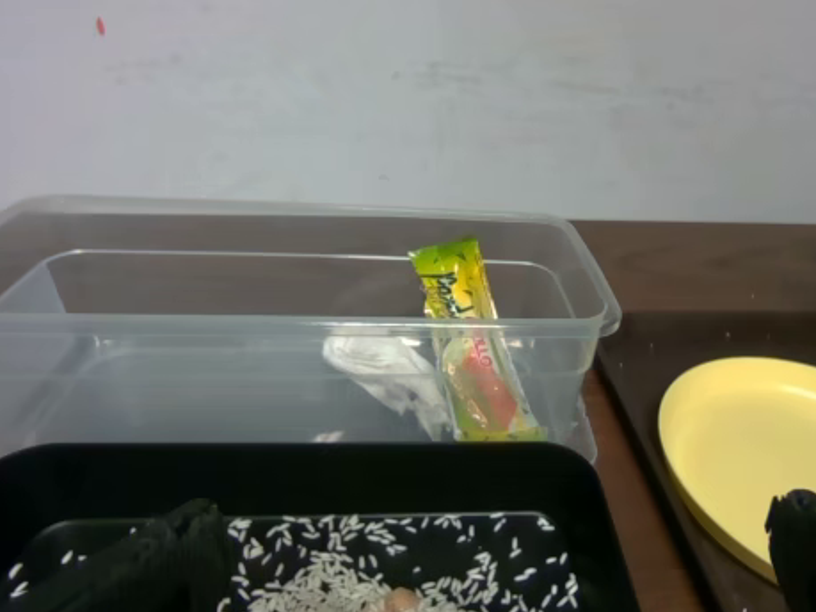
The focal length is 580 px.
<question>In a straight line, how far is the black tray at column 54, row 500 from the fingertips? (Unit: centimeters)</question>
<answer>roughly 26.0 centimeters</answer>
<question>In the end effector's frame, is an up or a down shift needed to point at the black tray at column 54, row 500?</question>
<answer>down</answer>
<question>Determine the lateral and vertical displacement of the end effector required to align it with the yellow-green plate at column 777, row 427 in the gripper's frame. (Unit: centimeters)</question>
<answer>18.0 centimeters right, then 14.9 centimeters down</answer>
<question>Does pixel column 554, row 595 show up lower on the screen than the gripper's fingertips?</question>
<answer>yes</answer>
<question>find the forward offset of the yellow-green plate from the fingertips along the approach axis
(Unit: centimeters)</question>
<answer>roughly 22.8 centimeters</answer>
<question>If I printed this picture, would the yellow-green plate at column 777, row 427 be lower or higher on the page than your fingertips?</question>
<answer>higher</answer>
